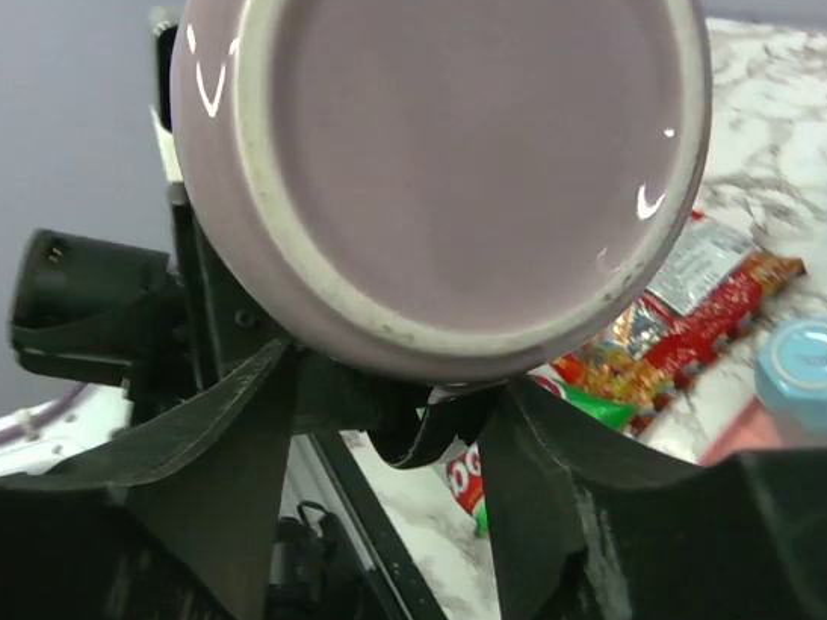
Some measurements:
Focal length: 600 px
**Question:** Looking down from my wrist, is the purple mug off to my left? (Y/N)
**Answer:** N

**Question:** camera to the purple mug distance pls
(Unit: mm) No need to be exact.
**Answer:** Roughly 96 mm from the viewpoint.

